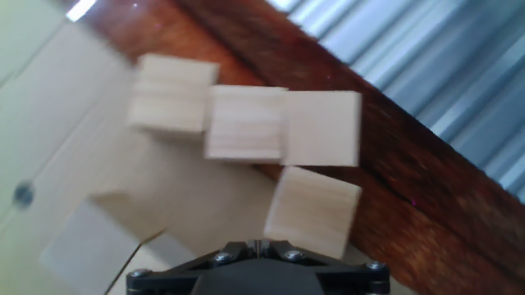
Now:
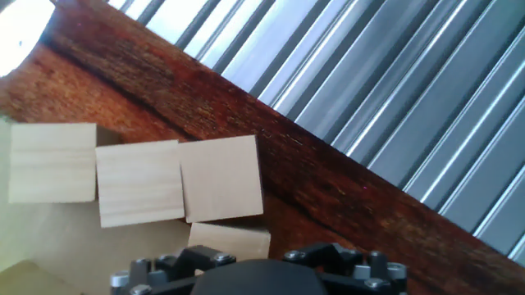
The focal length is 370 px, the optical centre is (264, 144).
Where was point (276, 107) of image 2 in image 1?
[366, 79]
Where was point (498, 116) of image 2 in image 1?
out of view
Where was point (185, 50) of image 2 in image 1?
[292, 17]
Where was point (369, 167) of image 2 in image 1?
[452, 146]
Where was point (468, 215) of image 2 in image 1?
out of view
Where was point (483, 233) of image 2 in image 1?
out of view
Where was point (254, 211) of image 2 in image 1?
[348, 161]
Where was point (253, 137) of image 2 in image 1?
[355, 93]
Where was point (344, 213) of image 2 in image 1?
[423, 188]
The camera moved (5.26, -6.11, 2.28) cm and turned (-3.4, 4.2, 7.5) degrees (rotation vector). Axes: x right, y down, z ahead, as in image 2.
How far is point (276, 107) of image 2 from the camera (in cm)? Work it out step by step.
In image 1: (366, 79)
Lens distortion: small
With the camera's turn undone = (366, 79) rotated by (3.4, -4.2, -7.5) degrees = (328, 46)
Disparity in y = 46 − 107 = -61 px
Pixels from centre = 46 − 144 = -98 px
Depth = (focal length × move down − pixels from centre × move ahead) / disparity = (370 × (-6.11) − (-98) × 2.28) / (-61) = (-2260.7 − (-223.44)) / (-61) = -2037.26 / (-61) = 33.4 cm
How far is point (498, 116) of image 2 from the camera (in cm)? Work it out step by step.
In image 1: out of view, so can't triangulate
Depth ≈ 34.3 cm
